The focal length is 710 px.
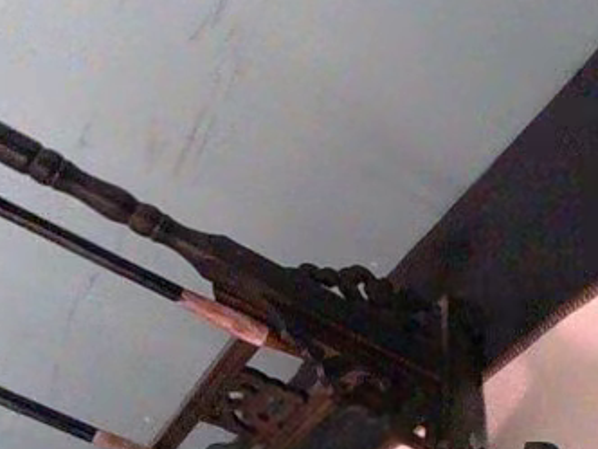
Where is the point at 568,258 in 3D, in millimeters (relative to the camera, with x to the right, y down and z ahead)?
(118, 15, 303)

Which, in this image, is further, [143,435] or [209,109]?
[143,435]

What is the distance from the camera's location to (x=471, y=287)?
372 millimetres

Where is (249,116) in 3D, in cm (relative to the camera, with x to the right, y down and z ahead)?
(-2.9, -6.5, 43.4)

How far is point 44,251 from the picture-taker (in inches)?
21.20

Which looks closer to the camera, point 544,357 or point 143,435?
point 544,357

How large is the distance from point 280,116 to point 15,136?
7.50 inches

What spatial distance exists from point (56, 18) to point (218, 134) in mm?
111

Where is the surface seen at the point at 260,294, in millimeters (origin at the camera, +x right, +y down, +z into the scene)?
(-15, 28, 282)

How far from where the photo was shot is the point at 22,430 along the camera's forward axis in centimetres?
70.4

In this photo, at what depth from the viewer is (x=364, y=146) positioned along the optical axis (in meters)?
0.43

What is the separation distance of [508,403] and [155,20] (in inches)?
10.90

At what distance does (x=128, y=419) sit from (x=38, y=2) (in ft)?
1.30

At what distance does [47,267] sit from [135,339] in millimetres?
92

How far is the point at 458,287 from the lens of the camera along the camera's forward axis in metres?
0.39

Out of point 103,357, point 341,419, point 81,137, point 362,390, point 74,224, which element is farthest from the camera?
point 103,357

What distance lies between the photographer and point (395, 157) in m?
0.44

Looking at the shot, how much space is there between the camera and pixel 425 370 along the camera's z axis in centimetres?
29.8

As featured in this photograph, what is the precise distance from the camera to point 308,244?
493 millimetres

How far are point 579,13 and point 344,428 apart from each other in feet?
0.88

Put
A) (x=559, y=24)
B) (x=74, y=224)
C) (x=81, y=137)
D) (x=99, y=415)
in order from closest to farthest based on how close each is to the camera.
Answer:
(x=559, y=24), (x=81, y=137), (x=74, y=224), (x=99, y=415)

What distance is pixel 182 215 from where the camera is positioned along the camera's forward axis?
1.621ft
